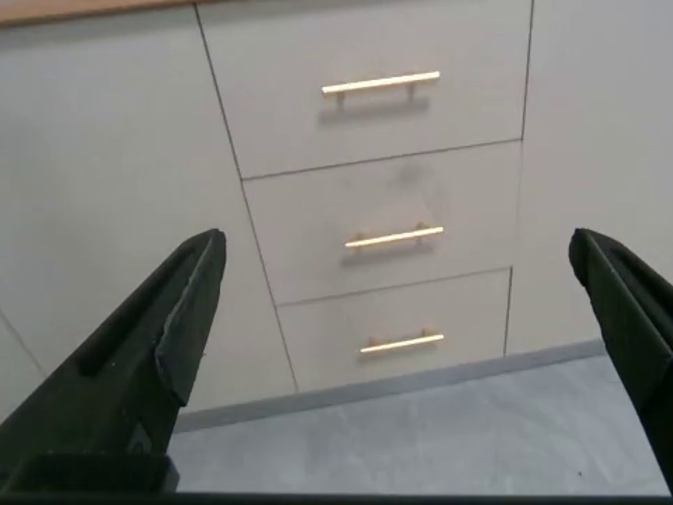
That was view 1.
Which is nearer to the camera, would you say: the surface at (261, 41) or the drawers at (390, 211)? surface at (261, 41)
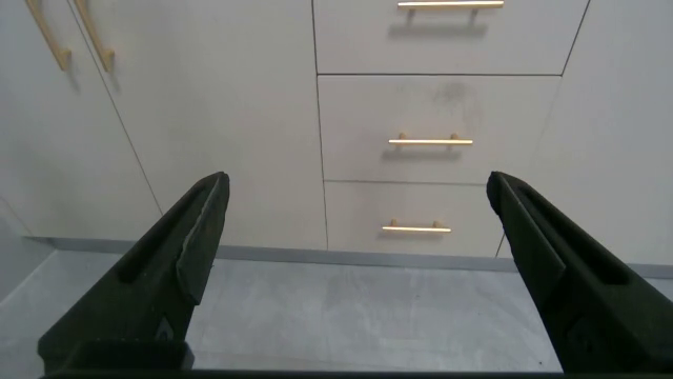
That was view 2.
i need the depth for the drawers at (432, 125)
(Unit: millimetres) 623
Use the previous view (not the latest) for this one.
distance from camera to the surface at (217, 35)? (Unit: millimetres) 545
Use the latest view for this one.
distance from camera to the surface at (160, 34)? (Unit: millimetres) 565
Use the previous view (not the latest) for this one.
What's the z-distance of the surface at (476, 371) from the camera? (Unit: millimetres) 938
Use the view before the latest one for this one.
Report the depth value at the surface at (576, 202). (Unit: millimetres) 713
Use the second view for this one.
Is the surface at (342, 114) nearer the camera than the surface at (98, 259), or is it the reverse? surface at (342, 114)
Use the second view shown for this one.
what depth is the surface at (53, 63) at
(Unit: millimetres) 612
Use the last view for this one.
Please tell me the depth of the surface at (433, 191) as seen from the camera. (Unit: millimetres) 710
